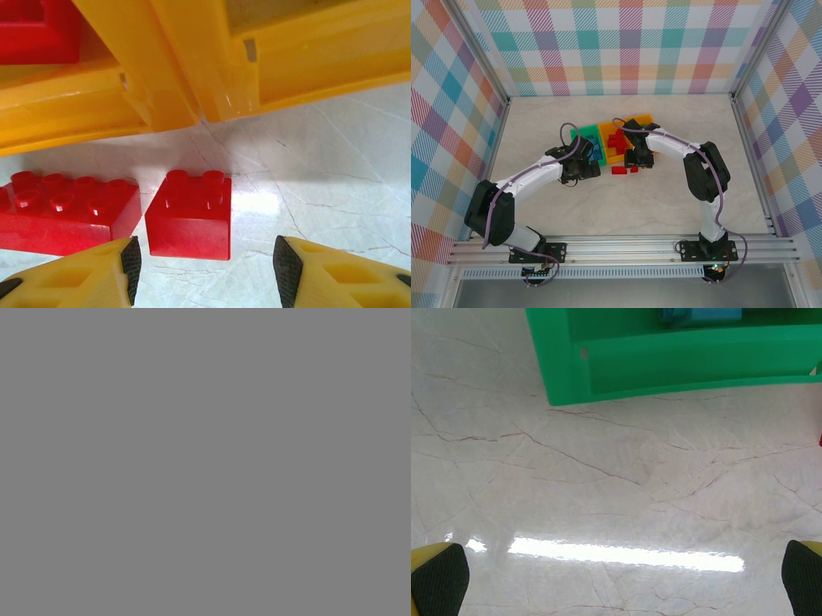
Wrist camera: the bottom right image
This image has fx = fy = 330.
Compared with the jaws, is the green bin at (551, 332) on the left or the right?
Left, as far as I can tell.

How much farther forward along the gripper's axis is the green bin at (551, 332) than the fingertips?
It's 2.8cm.

